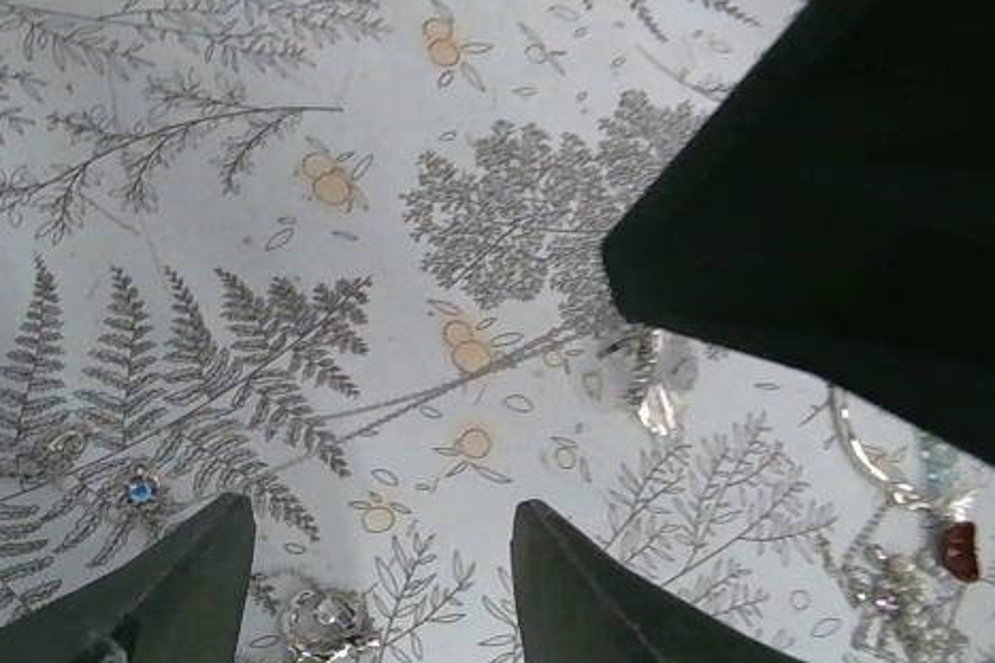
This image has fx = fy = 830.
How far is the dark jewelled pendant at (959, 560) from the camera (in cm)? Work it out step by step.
Real size ≈ 1.8 cm
Edge pixels: (956, 524), (962, 581)
Size in pixels = √((962 − 956)² + (581 − 524)²) = 57 px
Depth = focal length × real size / size in pixels = 830 × 1.8 / 57 = 26.2 cm
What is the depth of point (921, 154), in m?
0.07
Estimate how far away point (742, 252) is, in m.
0.09
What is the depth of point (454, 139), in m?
0.24
